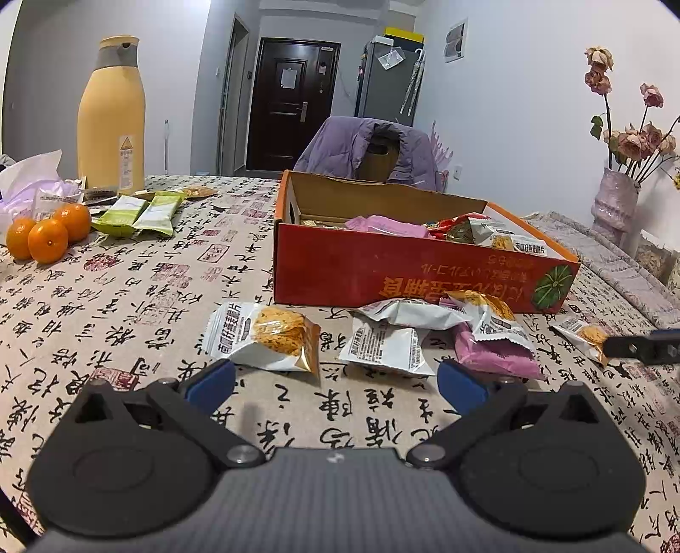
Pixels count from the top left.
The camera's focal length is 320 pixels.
(1) what is the distance from camera to the point at (114, 200) minus the distance to the point at (119, 230)
(Unit: cm)
Solution: 7.1 cm
(2) distance from camera to the point at (383, 143)? (Unit: cm)
Solution: 119.0 cm
(3) Which is nearer to us in this shot, the point at (355, 134) or the point at (127, 153)?
Solution: the point at (127, 153)
(4) Report the depth value at the point at (206, 247). (Unit: cm)
Solution: 33.5 cm
(5) Estimate the camera's range to the point at (297, 76). (Unit: cm)
Solution: 391.5 cm
